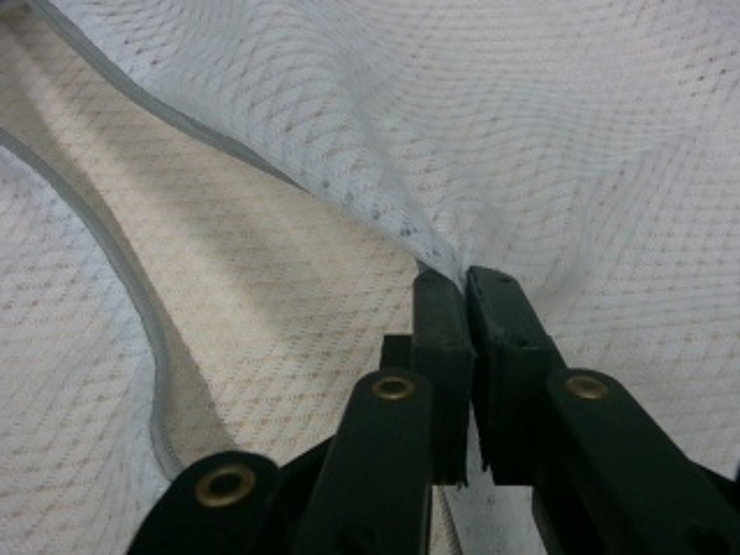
Where along the depth axis is pixel (516, 350), counting from the camera? Measure in centimetres. Format: JSON Answer: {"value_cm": 7}
how far between pixel (10, 526) and pixel (294, 382)
Measure in centimetres. Format: JSON Answer: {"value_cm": 8}
What is the depth value of pixel (294, 382)? Measure in centimetres. Format: JSON Answer: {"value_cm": 15}
From the camera, how far is pixel (95, 482)? Measure in centimetres. Format: JSON Answer: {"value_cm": 15}
